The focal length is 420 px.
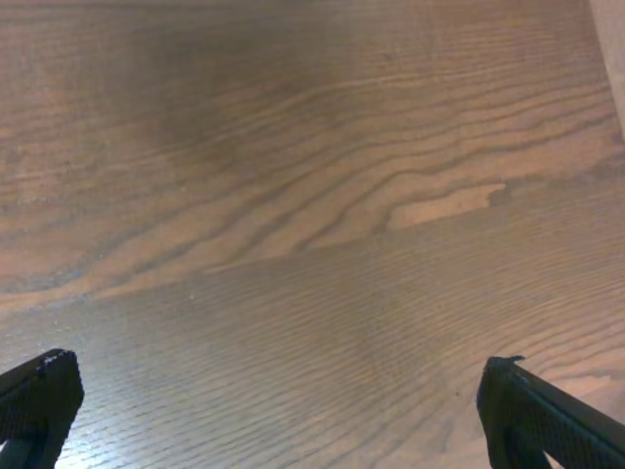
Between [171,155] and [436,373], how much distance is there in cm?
26.5

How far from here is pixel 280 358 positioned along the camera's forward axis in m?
0.30

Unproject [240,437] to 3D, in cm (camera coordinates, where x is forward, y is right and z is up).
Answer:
(29.0, -5.1, -14.1)

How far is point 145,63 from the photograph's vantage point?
0.29 m

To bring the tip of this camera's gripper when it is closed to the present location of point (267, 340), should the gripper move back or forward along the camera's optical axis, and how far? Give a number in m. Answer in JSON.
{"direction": "forward", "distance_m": 0.209}

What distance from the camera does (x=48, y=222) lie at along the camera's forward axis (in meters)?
0.26

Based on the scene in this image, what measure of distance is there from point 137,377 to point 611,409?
16.14 inches

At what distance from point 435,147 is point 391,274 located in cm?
11.6

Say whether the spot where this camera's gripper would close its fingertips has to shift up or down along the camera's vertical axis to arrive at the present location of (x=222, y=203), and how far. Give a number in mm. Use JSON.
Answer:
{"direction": "up", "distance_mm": 57}

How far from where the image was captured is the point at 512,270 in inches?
15.01

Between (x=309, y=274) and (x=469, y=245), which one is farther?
(x=469, y=245)

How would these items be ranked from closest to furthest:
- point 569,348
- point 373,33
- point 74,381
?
1. point 74,381
2. point 373,33
3. point 569,348

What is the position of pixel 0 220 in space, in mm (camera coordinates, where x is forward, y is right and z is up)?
(251, -199, 9)

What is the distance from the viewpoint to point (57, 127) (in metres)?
0.27

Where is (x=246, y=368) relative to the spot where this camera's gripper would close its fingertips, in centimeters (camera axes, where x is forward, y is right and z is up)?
(20.2, -3.8, -6.0)

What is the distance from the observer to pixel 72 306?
26.1cm

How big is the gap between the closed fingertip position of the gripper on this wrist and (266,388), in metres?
0.22

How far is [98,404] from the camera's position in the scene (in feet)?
0.86

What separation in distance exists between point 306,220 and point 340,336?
0.09m

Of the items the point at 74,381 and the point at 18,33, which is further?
the point at 18,33

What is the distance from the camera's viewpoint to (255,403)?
0.30m

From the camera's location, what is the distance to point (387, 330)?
0.34 meters

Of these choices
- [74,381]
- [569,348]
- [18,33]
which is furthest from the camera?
[569,348]

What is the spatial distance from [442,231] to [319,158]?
12.0 centimetres

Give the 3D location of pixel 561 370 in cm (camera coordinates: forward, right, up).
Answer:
(38.9, 21.7, -11.9)

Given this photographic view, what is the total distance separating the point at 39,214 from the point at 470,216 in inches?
13.04

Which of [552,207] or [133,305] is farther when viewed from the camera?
[552,207]
